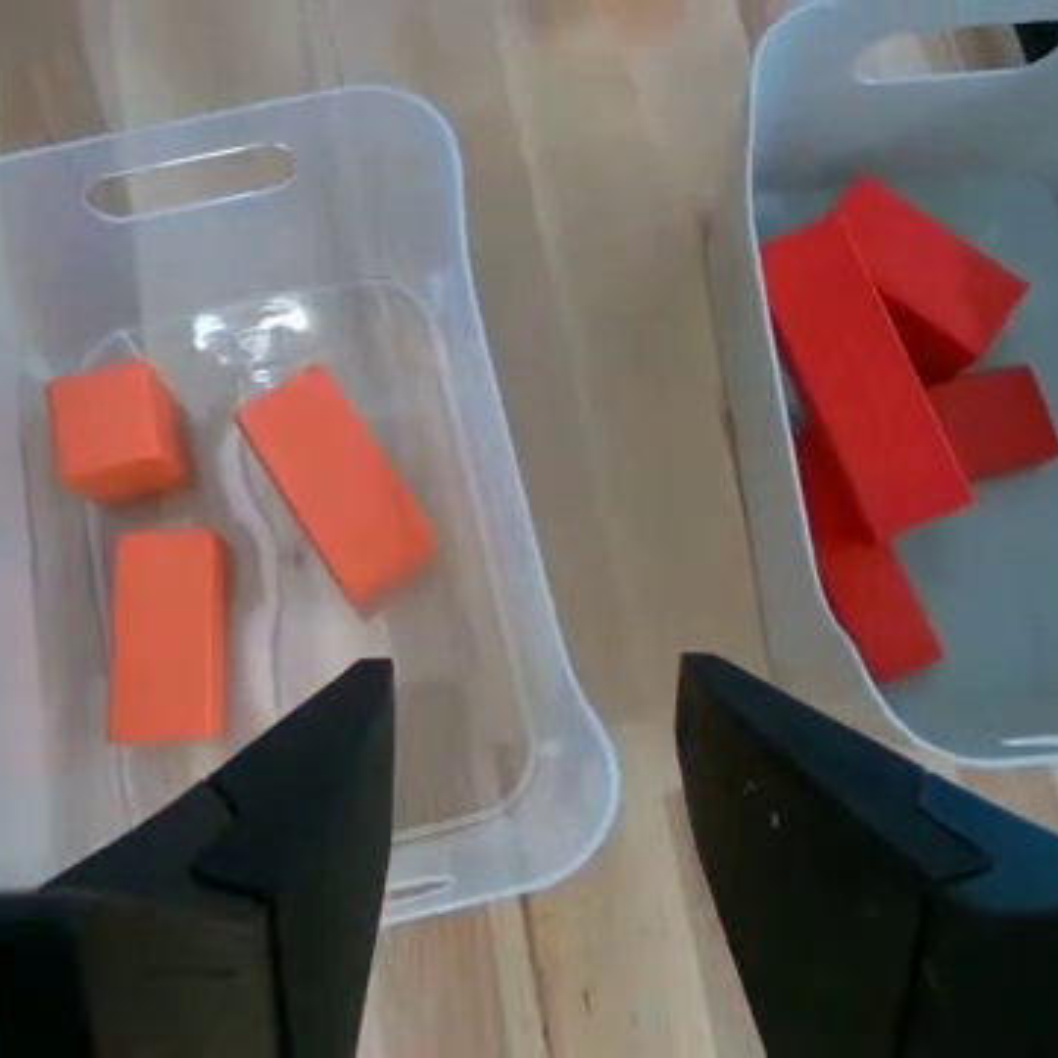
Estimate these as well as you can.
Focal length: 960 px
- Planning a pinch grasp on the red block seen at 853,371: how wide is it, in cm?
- Just about 3.0 cm.
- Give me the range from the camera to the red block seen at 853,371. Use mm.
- Roughly 269 mm.
